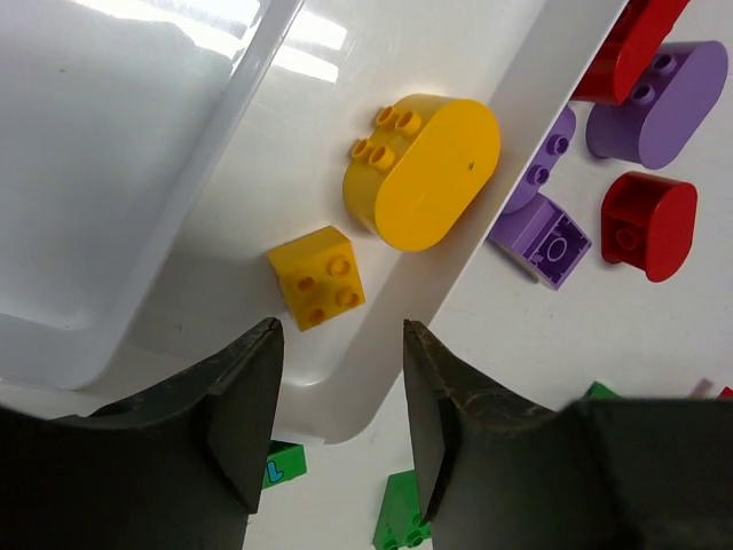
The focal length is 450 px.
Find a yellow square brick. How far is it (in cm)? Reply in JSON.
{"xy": [317, 276], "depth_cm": 18.1}
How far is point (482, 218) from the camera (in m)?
0.18
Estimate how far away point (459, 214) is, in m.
0.18
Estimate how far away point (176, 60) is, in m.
0.15
